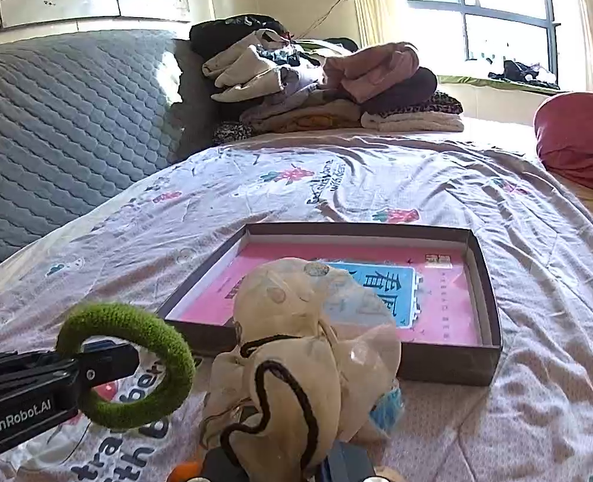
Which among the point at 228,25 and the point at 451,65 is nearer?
the point at 228,25

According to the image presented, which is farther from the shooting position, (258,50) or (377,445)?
(258,50)

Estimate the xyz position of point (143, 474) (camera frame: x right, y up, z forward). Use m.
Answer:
(-0.105, -0.152, 0.193)

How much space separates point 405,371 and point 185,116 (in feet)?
4.35

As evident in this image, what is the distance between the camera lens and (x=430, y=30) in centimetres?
279.4

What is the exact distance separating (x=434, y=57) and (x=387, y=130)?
7.453 ft

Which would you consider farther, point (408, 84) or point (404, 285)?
point (408, 84)

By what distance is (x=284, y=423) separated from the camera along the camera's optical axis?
8.2 centimetres

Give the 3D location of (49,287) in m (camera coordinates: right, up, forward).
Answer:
(-0.368, -0.050, 0.452)

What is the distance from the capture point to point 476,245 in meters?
0.38

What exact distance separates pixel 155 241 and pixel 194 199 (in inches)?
6.75

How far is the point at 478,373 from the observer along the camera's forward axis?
0.23 m

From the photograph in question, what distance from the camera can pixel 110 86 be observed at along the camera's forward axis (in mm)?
974

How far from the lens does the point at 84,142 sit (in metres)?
0.88

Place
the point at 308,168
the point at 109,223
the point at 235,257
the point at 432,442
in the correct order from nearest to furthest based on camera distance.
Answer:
the point at 432,442 → the point at 235,257 → the point at 109,223 → the point at 308,168

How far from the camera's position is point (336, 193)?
2.084 ft

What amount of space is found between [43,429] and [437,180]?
0.70 m

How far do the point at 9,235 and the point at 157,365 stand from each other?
642 mm

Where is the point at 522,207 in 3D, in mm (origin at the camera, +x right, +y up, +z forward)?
(372, 76, 523)

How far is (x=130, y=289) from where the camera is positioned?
421 millimetres

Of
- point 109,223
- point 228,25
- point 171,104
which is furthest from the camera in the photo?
point 228,25

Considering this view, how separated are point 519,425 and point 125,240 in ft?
2.01

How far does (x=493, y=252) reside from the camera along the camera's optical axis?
0.41 metres
